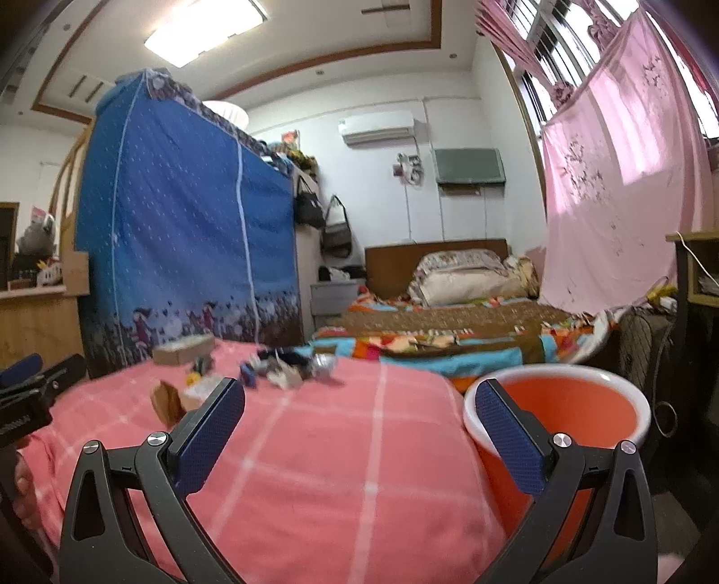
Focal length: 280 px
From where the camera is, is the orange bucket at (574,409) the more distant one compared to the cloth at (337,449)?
yes

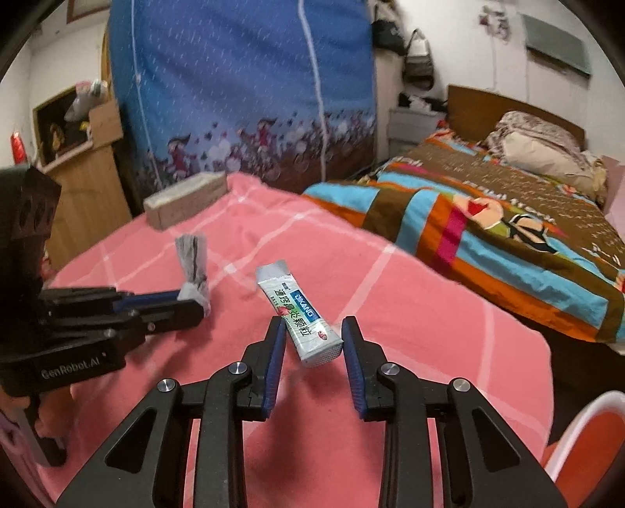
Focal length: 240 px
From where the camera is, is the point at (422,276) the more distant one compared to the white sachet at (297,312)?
yes

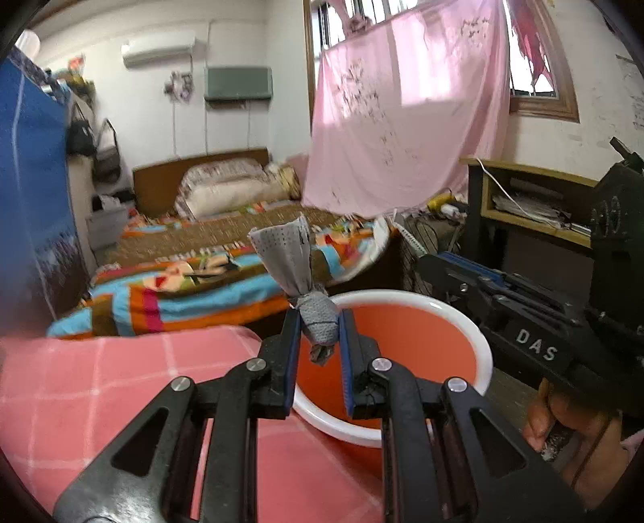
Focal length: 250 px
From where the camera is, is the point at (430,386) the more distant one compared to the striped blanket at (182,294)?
no

